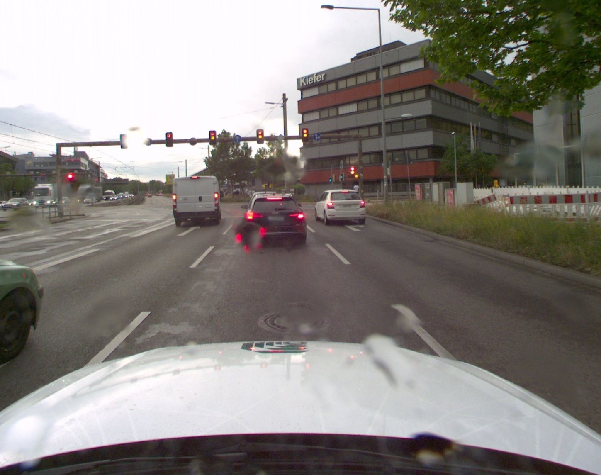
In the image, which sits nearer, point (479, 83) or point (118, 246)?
point (479, 83)

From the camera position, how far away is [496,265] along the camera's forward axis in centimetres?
792

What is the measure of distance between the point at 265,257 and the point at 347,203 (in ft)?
26.5

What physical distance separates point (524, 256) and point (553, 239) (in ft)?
2.08

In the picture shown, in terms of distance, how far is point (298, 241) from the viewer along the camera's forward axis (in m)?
11.2

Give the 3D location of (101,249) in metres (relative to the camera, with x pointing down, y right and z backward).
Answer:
(0.32, -5.41, -10.58)

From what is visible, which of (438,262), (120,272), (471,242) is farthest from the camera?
(471,242)

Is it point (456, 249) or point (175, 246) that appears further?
point (175, 246)

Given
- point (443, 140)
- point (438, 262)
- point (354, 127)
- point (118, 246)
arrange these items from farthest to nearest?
point (354, 127), point (443, 140), point (118, 246), point (438, 262)

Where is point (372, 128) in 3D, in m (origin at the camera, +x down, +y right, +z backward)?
(-15.87, 10.37, -58.72)

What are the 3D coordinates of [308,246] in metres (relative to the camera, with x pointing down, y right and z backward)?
(0.21, 0.17, -10.69)

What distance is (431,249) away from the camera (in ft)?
32.4

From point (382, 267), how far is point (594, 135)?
75.7ft

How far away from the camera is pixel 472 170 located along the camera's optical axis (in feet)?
159

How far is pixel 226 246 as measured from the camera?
35.4 ft

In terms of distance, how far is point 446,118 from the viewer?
55.4 meters

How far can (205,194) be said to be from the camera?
17.5 metres

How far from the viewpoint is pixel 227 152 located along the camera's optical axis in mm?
57676

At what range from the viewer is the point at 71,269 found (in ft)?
25.3

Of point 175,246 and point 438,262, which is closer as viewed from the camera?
point 438,262

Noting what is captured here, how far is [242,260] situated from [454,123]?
2274 inches

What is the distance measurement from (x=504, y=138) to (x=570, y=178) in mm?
52857

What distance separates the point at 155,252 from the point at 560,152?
2332cm
